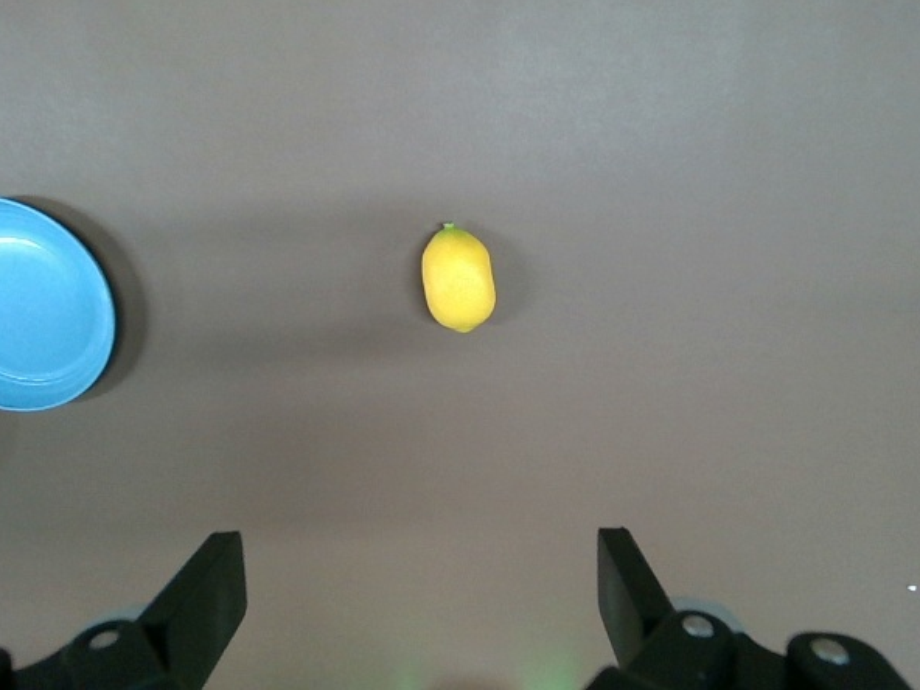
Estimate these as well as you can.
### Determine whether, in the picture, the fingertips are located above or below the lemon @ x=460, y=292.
In the picture, the fingertips are below the lemon @ x=460, y=292.

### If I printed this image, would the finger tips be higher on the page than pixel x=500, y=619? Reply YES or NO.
YES.

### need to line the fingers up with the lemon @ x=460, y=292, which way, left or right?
The lemon @ x=460, y=292? right.

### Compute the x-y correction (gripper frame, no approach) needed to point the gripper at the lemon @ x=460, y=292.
You'd move 13 mm right and 43 mm up.

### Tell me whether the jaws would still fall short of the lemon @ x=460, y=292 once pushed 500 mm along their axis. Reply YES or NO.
NO

